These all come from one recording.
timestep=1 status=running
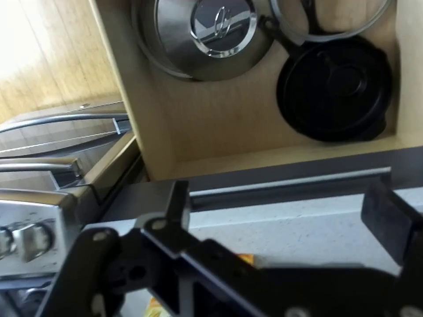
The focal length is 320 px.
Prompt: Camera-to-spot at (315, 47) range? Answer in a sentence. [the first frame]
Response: The estimated depth of the spot at (315, 47) from the camera is 75.6 centimeters.

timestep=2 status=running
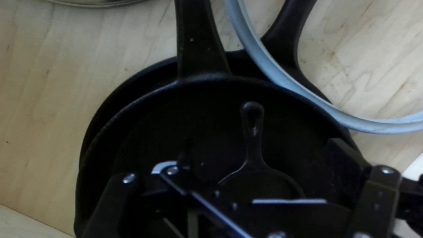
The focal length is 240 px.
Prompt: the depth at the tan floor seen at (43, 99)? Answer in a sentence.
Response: The tan floor seen at (43, 99) appears at a camera distance of 23.1 centimeters.

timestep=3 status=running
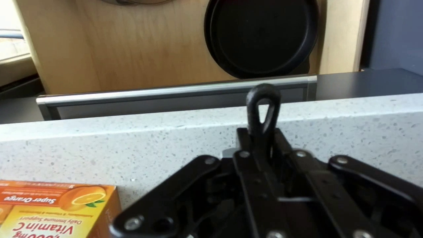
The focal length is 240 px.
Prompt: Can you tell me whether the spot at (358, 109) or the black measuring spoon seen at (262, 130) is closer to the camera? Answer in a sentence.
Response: Of the spot at (358, 109) and the black measuring spoon seen at (262, 130), the lower depth value goes to the black measuring spoon seen at (262, 130).

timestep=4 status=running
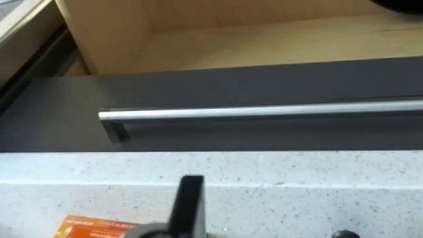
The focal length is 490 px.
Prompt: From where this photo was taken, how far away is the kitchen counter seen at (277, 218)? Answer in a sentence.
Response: Seen from the camera, the kitchen counter seen at (277, 218) lies at a depth of 38.5 centimeters.

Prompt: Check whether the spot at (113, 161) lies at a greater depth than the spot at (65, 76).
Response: no

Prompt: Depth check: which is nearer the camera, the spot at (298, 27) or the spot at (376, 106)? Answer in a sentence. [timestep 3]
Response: Between the spot at (298, 27) and the spot at (376, 106), the one closer to the camera is the spot at (376, 106).

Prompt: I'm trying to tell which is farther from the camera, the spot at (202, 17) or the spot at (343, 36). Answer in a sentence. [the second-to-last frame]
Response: Between the spot at (202, 17) and the spot at (343, 36), the more distant from the lens is the spot at (202, 17).

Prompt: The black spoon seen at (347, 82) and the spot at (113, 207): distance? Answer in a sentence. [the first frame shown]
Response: The direct distance between the black spoon seen at (347, 82) and the spot at (113, 207) works out to 61.5 centimeters.

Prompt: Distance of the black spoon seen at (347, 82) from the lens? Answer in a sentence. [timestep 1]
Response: The estimated depth of the black spoon seen at (347, 82) from the camera is 78.9 centimeters.

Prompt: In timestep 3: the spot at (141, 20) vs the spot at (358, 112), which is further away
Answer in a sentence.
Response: Of the two, the spot at (141, 20) and the spot at (358, 112), the farther is the spot at (141, 20).

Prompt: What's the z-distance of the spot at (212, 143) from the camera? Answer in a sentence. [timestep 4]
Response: The spot at (212, 143) is at a depth of 42.8 centimeters.

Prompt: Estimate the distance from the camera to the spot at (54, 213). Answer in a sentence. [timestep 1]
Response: The z-distance from the camera to the spot at (54, 213) is 50.7 centimeters.

